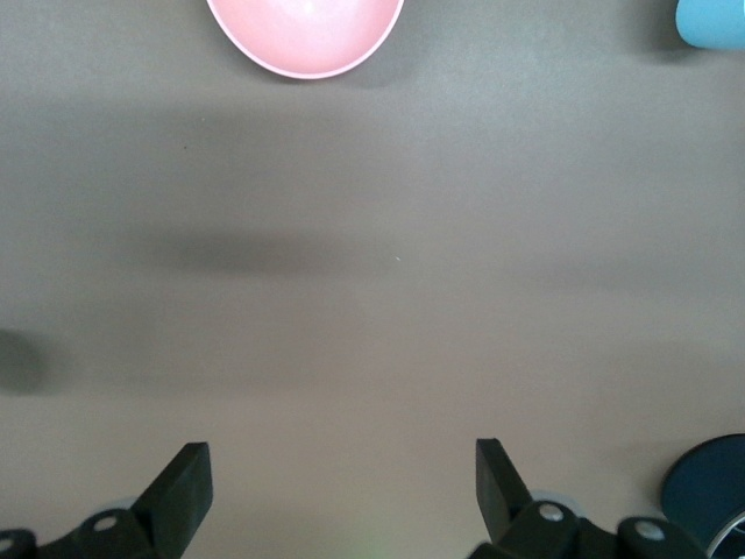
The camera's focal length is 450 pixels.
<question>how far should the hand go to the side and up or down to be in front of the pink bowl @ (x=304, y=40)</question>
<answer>Left: 1.6 in, up: 8.6 in</answer>
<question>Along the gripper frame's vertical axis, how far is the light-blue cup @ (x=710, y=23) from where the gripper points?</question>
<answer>Up: 8.8 in</answer>
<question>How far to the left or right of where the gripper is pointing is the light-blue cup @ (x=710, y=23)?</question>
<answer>Right: 9.9 in</answer>
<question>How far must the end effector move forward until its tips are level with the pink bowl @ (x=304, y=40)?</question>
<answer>7.7 in</answer>
